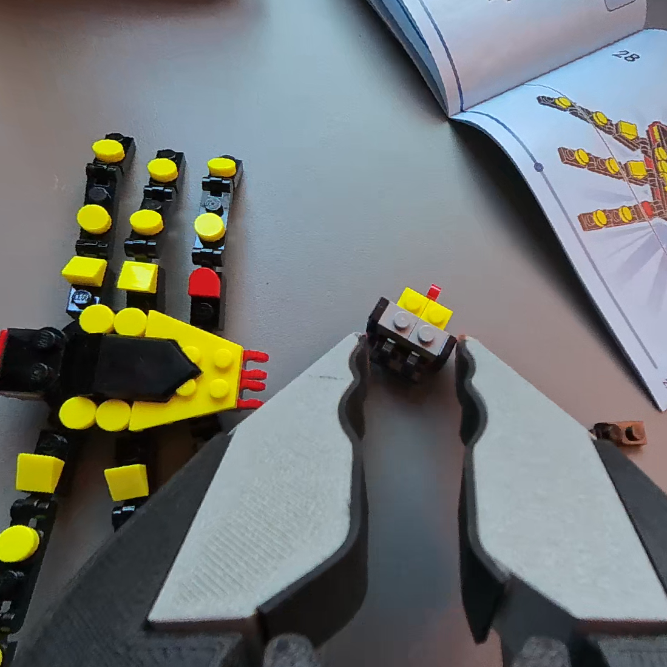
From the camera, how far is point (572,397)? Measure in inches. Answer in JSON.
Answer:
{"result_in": 5.9}
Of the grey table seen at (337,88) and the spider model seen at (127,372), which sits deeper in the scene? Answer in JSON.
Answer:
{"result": "grey table"}
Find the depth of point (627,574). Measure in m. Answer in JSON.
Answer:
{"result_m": 0.060}
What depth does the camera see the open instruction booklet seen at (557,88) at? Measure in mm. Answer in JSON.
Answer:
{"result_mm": 181}
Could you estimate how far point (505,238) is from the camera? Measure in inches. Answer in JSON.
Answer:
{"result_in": 6.7}
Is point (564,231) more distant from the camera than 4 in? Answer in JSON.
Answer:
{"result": true}
